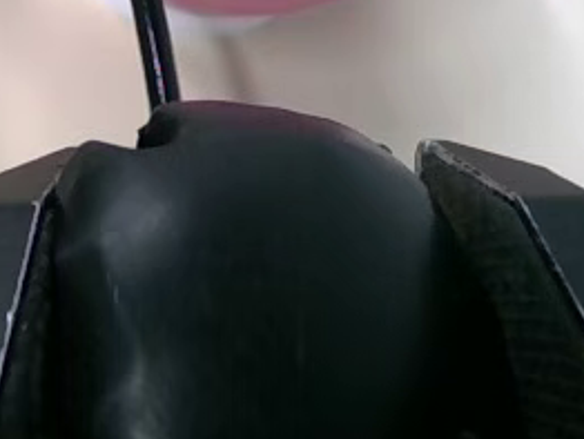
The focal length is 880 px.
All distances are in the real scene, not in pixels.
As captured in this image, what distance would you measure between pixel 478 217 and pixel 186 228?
2.9 centimetres

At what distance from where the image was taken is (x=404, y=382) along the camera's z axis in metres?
0.075

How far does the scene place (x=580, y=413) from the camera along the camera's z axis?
0.070 meters

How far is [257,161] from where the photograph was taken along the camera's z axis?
0.083 metres

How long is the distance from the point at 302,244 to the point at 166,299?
0.043ft

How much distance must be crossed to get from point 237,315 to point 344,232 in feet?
0.042

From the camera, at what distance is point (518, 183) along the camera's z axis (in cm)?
8.3

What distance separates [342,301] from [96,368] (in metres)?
0.021

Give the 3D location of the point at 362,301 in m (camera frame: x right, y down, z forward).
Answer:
(0.006, 0.007, 0.076)

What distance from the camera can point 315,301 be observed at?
2.94 inches

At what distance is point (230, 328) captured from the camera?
72 millimetres

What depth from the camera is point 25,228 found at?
74 millimetres

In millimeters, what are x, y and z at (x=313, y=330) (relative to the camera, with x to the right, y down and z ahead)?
(1, 9, 74)

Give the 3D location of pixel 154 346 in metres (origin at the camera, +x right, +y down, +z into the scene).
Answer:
(-0.011, 0.010, 0.070)

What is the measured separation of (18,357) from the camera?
2.61 inches

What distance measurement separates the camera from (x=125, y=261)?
2.87 inches

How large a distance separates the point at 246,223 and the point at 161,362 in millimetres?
14
